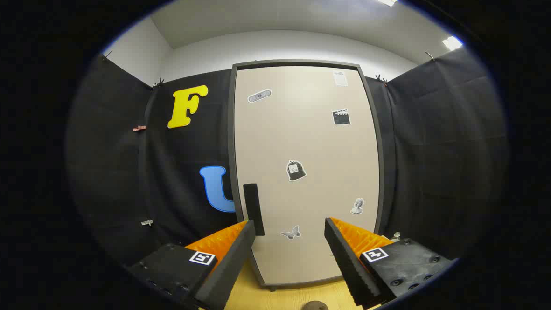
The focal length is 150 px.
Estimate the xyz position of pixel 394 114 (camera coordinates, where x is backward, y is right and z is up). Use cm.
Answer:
(-86.3, 88.8, 36.1)

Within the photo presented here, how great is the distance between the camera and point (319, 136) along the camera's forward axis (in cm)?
31.5

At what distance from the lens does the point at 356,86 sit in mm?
319

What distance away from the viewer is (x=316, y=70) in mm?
330

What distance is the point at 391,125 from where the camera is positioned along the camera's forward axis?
871 millimetres

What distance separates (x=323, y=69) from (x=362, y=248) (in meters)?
0.428

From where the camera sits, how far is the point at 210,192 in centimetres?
74.0

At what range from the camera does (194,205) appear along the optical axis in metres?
0.720

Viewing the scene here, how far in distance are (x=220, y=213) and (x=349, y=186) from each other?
0.690 meters

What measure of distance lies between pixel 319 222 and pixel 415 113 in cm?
103.1

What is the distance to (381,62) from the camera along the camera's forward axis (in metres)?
0.992

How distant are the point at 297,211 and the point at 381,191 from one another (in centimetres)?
21.4

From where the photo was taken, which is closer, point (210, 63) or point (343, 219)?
point (343, 219)

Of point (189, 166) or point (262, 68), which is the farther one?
point (189, 166)

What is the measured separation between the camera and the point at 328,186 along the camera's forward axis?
307mm

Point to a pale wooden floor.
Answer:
(266, 301)

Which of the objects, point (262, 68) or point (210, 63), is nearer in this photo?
point (262, 68)

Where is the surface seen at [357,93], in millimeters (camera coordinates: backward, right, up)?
(-317, 204, 180)
